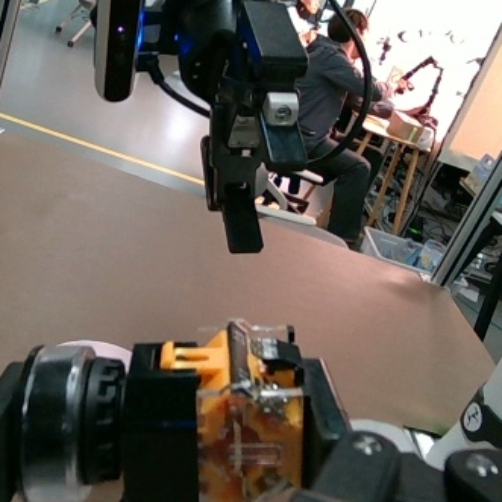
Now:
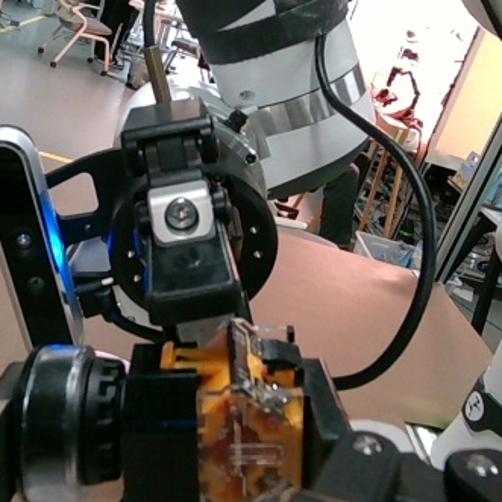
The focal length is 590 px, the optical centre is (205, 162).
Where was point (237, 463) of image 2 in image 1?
moved
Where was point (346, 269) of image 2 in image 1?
[353, 269]
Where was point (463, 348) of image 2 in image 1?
[464, 354]
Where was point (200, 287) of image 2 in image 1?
moved
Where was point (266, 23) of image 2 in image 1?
moved
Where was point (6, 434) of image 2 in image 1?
on the gripper
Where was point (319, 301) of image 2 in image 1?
[325, 300]
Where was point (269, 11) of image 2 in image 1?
moved
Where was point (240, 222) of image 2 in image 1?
moved
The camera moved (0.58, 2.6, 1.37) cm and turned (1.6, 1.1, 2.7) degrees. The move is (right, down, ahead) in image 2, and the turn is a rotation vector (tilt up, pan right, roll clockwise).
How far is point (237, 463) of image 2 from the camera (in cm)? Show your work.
In image 1: it moved, so can't triangulate
Depth by eye: about 12.5 cm
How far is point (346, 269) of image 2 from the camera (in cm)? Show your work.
In image 1: (353, 269)
Lens distortion: small
Corrected for the turn = (353, 269) rotated by (-1.6, -1.1, -2.7) degrees = (347, 279)
Parallax in y = 279 - 269 = 10 px
Pixels from centre = 279 - 162 = 117 px
Depth = (focal length * move down - pixels from centre * move ahead) / parallax = (590 * 2.6 - 117 * 1.37) / 10 = (1534 - 160.29) / 10 = 1373.71 / 10 = 137.4 cm
